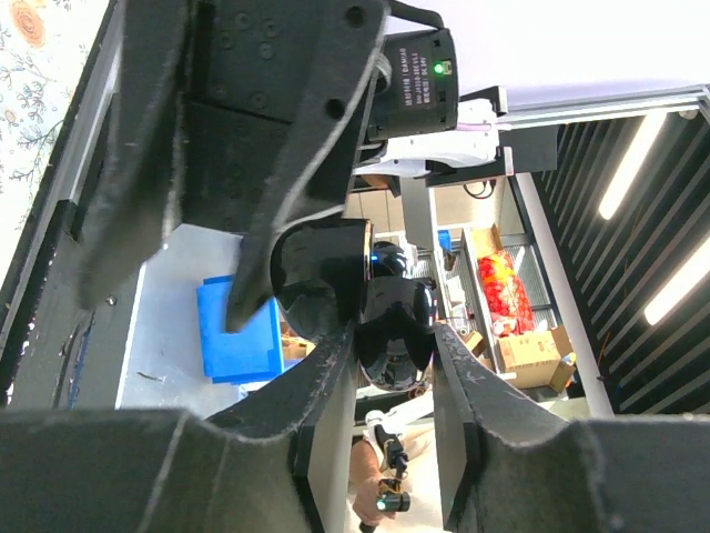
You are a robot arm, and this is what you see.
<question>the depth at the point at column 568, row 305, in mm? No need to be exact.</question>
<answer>4173 millimetres</answer>
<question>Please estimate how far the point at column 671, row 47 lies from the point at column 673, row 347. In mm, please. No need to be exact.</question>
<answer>2972 millimetres</answer>
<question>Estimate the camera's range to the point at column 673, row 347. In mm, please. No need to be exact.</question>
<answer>3066 millimetres</answer>
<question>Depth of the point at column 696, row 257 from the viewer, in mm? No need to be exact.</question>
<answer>2637 millimetres</answer>
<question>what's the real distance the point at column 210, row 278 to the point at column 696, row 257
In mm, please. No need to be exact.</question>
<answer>2930 millimetres</answer>
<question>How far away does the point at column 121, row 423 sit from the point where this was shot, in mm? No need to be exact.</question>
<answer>35 millimetres</answer>
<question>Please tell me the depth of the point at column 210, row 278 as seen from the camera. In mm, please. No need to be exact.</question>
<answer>757 millimetres</answer>
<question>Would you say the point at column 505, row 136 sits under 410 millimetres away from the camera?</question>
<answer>no</answer>
